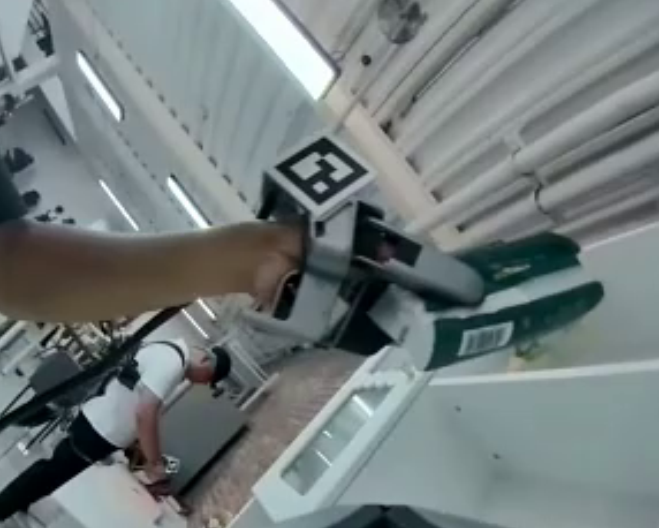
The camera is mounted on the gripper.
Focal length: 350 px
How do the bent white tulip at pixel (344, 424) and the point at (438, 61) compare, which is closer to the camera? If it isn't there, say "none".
none
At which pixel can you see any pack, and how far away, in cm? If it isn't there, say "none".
(524, 310), 23.2 cm
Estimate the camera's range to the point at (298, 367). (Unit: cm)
~329.8 cm
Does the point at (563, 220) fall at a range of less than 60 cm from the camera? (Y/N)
N
